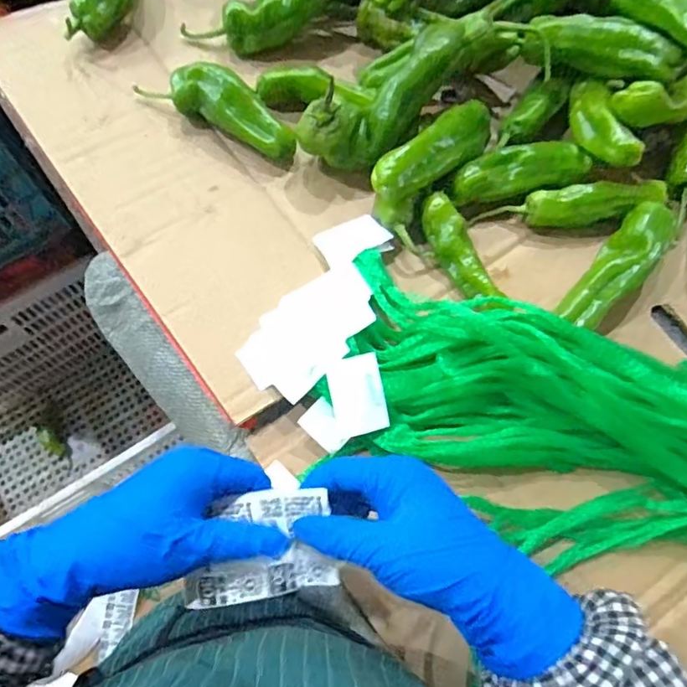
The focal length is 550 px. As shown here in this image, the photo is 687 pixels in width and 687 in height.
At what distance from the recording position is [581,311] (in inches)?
18.40

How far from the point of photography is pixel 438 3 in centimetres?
59.0

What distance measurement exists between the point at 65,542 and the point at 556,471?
0.35 m

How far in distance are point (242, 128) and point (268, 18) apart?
11.8 cm

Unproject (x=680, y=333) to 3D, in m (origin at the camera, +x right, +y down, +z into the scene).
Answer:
(0.294, -0.006, 0.512)

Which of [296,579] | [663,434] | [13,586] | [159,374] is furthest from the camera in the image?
[159,374]

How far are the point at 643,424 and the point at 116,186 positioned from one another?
48.1 centimetres

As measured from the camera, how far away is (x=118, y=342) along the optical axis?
1.682 ft

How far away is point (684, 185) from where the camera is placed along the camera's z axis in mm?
532

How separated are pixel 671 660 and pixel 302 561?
191 millimetres

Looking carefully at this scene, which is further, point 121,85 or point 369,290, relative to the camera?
point 121,85

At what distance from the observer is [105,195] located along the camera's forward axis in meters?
0.50

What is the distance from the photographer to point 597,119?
1.681 ft

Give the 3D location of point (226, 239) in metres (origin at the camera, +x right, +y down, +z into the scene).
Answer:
(-0.106, -0.091, 0.504)

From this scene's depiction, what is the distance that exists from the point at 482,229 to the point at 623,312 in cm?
14.2

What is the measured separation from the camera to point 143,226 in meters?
0.49

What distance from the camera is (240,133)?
53.1cm

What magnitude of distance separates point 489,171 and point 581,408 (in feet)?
0.71

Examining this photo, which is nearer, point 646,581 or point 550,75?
point 646,581

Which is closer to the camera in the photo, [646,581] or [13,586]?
[13,586]

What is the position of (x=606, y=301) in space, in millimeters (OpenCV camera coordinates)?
(212, -31, 473)

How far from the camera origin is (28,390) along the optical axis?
126.3 centimetres

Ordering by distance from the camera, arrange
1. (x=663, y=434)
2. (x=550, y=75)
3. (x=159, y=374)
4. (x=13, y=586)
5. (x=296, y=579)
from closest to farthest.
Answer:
(x=13, y=586), (x=296, y=579), (x=663, y=434), (x=159, y=374), (x=550, y=75)
